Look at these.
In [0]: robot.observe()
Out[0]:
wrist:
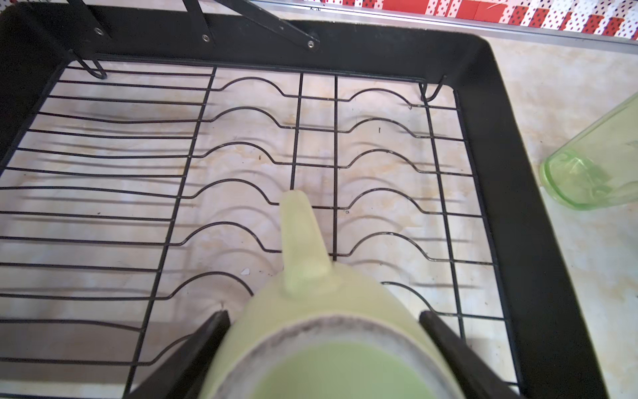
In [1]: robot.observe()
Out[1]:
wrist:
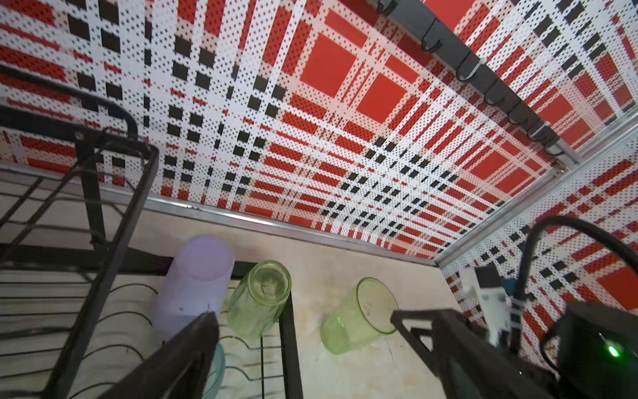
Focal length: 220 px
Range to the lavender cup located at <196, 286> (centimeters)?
23.5 centimetres
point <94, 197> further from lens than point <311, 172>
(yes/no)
no
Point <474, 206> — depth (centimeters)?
67.5 centimetres
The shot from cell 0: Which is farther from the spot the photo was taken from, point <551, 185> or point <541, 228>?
point <551, 185>
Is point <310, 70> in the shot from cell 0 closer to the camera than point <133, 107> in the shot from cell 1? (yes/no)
yes
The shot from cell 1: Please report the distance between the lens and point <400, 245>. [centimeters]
75.7 centimetres
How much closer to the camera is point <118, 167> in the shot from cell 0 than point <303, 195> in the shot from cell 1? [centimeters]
36.0 centimetres
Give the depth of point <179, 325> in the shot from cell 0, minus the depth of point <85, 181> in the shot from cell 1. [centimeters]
-4.1 centimetres
